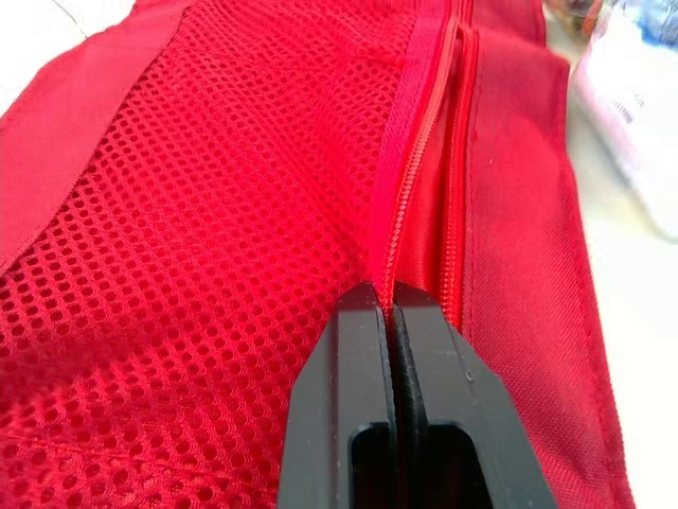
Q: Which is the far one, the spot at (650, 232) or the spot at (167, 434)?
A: the spot at (650, 232)
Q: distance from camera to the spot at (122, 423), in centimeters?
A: 8.7 centimeters
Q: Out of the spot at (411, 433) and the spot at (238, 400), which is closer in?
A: the spot at (411, 433)
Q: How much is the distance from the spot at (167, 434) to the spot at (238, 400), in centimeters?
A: 1.6 centimeters
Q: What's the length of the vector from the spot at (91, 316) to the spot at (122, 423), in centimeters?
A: 2.8 centimeters
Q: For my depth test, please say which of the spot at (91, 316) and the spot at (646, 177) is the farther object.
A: the spot at (646, 177)
